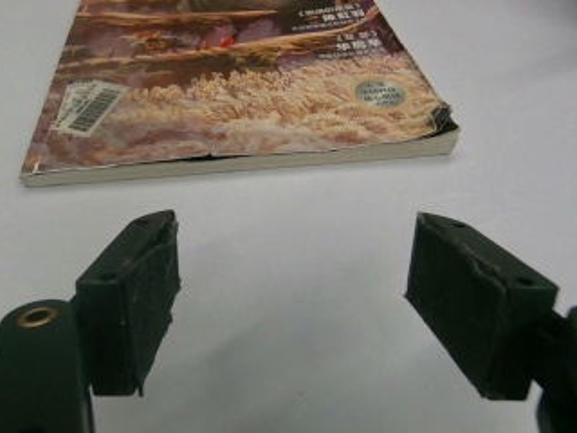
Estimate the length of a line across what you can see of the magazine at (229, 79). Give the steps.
Actual size ≈ 19.1 cm
Edges: (48, 94), (416, 65)
Apparent size = sqrt((416 - 48)^2 + (94 - 65)^2) = 369 px
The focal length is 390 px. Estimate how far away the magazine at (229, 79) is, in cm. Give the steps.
Distance from the camera = focal length * actual size / apparent size = 390 * 19.1 / 369 = 20.2 cm
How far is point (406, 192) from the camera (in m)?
0.165
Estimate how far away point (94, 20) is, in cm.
23.9
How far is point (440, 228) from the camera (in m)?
0.088
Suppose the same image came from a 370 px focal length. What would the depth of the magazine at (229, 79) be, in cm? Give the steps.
Distance from the camera = focal length * actual size / apparent size = 370 * 19.1 / 369 = 19.2 cm
